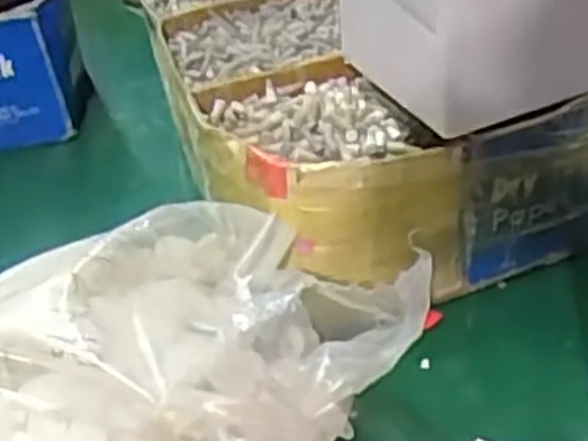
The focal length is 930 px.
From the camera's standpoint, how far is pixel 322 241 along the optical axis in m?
0.534

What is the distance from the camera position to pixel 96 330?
399 mm

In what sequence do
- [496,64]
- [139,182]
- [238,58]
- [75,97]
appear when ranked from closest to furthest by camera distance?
[496,64], [238,58], [139,182], [75,97]

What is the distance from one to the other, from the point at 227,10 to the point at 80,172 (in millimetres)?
180

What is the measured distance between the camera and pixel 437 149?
0.512m

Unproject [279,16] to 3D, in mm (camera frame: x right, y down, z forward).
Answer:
(-11, -150, 686)

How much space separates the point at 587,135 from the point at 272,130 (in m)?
0.189

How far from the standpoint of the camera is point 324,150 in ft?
1.766

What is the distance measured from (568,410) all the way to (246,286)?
0.191m

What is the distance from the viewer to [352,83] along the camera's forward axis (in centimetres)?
61.1

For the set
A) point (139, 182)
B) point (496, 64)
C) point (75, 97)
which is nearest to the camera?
point (496, 64)

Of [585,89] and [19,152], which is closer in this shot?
[585,89]

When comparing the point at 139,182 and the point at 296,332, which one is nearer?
the point at 296,332

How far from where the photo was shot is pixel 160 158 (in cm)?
75.4

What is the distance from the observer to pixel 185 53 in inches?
25.98

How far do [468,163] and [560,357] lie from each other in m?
0.130

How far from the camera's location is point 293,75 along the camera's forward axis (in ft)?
2.001

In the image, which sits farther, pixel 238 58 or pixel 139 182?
pixel 139 182

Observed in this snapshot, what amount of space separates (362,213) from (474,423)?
13.2cm

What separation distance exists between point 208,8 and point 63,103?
169mm

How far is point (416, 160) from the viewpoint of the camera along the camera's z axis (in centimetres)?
50.9

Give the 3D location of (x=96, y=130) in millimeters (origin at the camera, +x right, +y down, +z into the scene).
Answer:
(-166, -77, 806)

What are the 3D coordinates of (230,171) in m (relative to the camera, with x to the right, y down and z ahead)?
(-0.037, -0.029, 0.551)
